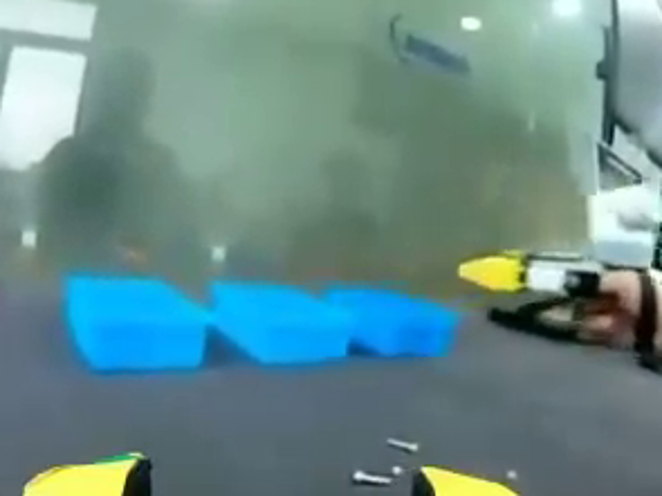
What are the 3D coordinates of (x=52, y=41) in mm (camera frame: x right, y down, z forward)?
(-392, -306, 555)

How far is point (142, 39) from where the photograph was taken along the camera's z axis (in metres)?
0.627

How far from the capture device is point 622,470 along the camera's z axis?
31.9cm

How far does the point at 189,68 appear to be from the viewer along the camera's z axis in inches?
26.42

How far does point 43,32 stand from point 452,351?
758mm

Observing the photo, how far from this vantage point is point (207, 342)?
50.5 cm

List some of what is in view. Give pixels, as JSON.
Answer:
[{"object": "frosted glass wall", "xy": [230, 84]}]

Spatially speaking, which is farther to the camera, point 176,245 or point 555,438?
point 176,245

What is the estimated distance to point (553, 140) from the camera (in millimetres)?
1190

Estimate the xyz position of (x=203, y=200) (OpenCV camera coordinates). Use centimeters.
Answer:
(-19.1, -7.2, 69.7)

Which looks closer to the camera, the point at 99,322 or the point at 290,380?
the point at 99,322

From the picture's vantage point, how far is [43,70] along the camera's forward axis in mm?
552

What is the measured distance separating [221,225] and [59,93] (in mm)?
319

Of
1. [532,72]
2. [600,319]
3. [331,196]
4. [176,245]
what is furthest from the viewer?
[532,72]

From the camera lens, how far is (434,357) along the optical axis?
62.6 cm

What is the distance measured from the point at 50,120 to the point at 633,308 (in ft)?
2.440

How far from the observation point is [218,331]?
0.542 metres

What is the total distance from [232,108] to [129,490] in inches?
27.32
